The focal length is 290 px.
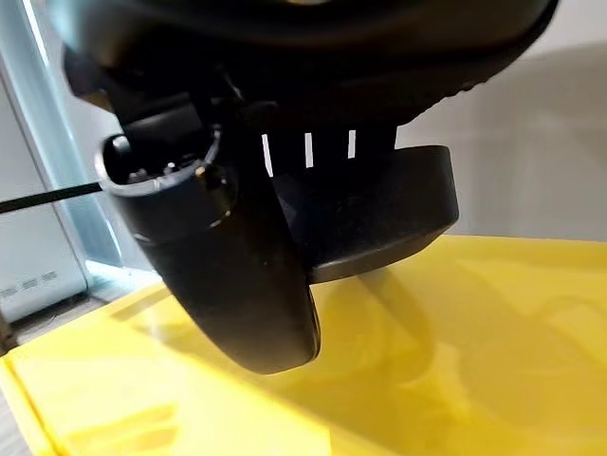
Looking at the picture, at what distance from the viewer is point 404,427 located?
16.9 centimetres

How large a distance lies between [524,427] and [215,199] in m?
0.195

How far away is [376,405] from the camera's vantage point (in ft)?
0.599

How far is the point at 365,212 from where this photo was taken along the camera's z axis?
0.301 feet

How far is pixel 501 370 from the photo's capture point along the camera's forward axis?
0.177m

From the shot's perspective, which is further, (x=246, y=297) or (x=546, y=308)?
(x=546, y=308)

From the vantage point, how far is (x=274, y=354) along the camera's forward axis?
0.302 ft

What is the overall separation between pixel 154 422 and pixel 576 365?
0.267 metres

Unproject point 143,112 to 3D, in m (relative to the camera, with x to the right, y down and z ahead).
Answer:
(-0.034, -0.026, 0.061)

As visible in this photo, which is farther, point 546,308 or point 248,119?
point 546,308

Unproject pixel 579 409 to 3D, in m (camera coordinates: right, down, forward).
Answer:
(0.147, 0.091, 0.148)

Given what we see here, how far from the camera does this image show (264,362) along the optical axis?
94mm

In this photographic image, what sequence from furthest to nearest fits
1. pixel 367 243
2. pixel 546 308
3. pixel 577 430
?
pixel 546 308 > pixel 577 430 > pixel 367 243

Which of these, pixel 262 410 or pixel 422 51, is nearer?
pixel 422 51

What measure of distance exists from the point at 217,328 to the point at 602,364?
8.38 inches

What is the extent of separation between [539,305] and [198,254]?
245 millimetres

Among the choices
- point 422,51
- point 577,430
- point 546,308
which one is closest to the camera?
point 422,51

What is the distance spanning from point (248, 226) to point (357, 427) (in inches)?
6.47

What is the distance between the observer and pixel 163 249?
0.067m

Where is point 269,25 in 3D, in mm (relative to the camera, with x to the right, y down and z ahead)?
(-6, -38, 52)

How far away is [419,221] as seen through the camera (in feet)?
0.307

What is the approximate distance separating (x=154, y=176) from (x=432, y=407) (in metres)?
0.197

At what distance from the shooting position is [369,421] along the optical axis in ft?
0.575
